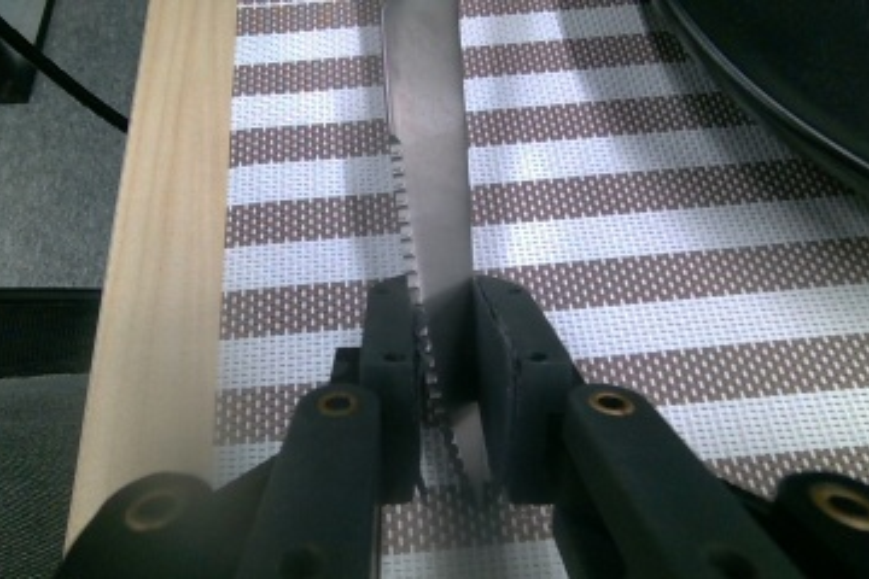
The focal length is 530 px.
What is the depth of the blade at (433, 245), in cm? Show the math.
Actual size ≈ 1.2 cm
Endpoints: (405, 248), (470, 243)
Apparent size = √((470 − 405)² + (248 − 243)²) = 65 px
Distance = focal length × actual size ÷ apparent size = 530 × 1.2 ÷ 65 = 9.8 cm
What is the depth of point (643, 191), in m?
0.13
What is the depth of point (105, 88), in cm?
100.4
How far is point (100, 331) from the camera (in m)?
0.12
